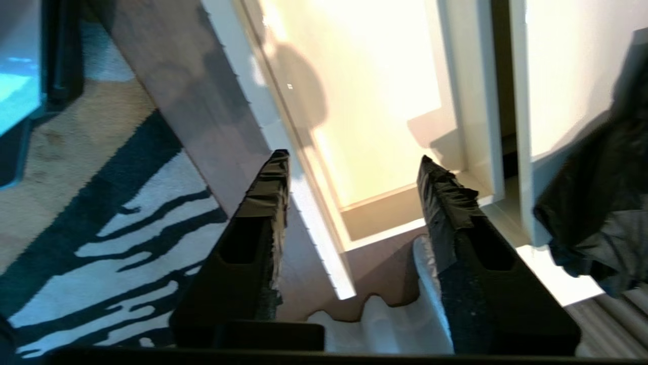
striped rug (x, y) ... <100, 228>
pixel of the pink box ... no pink box in this image
